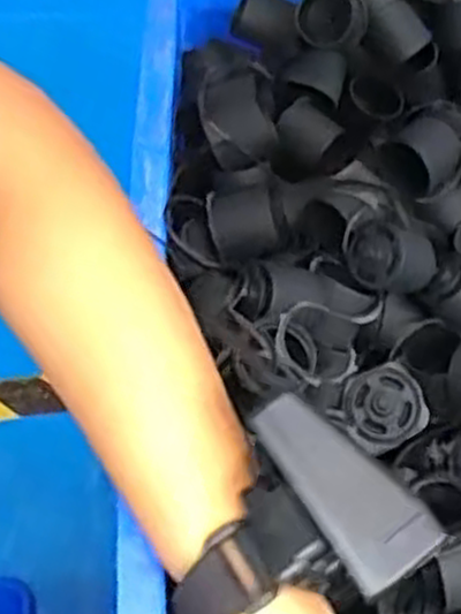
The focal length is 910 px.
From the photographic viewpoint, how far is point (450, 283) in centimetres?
42.6

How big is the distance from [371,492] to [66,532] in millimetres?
797

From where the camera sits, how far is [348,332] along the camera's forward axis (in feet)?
1.360

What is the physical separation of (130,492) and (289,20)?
0.259m

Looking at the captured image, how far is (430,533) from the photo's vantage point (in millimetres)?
294

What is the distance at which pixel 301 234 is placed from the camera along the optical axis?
43.7cm

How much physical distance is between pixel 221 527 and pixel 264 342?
0.327ft

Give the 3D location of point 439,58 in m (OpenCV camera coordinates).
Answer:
(0.118, -0.140, 0.494)

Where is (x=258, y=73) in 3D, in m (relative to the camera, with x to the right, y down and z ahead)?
(0.015, -0.125, 0.479)

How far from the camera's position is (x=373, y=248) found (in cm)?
40.2

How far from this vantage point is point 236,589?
31.1cm

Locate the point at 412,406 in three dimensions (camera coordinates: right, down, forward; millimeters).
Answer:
(83, 44, 418)

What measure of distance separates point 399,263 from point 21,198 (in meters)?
0.166

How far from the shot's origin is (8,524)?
1058mm

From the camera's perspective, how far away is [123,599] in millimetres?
336

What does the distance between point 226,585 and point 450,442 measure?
0.150 meters

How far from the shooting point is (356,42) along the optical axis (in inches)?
18.18
